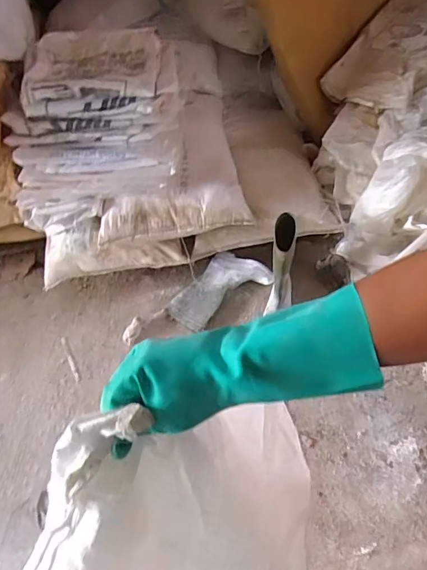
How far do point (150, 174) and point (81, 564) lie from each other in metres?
1.27

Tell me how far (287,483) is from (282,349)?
497 millimetres

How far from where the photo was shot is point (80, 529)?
0.44 meters

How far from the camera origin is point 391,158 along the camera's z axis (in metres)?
1.51

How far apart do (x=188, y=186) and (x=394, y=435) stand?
1060 mm

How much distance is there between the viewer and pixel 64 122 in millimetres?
1486

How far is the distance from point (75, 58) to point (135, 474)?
159.1cm

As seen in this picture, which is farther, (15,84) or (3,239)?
(3,239)

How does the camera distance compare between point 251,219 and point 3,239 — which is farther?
point 3,239

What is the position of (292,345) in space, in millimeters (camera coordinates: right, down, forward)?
(64, 49, 358)

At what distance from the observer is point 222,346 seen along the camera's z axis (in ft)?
1.28

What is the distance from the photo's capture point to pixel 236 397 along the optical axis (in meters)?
0.37

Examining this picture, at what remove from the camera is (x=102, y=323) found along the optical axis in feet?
5.47

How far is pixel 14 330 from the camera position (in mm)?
1702

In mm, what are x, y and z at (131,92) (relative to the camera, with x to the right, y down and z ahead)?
(-262, -610, 1427)

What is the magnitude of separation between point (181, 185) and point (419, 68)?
0.97m

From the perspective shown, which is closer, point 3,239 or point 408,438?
point 408,438

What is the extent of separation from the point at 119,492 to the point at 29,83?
138.7 cm

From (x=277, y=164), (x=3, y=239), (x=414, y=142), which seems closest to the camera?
(x=414, y=142)

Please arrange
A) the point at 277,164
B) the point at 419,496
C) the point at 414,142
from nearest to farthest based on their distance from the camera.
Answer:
the point at 419,496
the point at 414,142
the point at 277,164

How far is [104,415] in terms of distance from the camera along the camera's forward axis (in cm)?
37.5

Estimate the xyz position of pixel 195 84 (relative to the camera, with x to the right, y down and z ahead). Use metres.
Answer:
(-0.080, -0.888, 1.991)

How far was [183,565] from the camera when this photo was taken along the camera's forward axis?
1.585 ft
